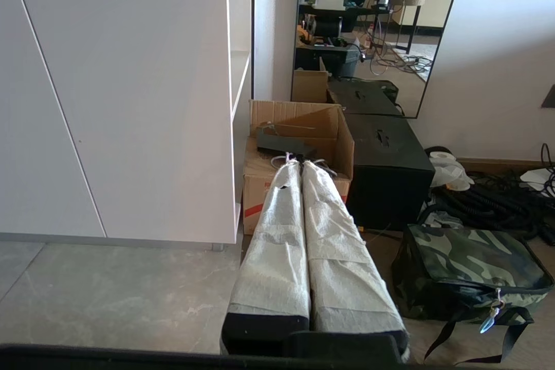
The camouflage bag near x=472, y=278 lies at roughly 75.8 cm from the camera.
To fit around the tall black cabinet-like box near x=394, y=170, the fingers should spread 23.3 cm.
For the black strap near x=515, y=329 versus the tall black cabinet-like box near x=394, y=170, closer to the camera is the black strap.
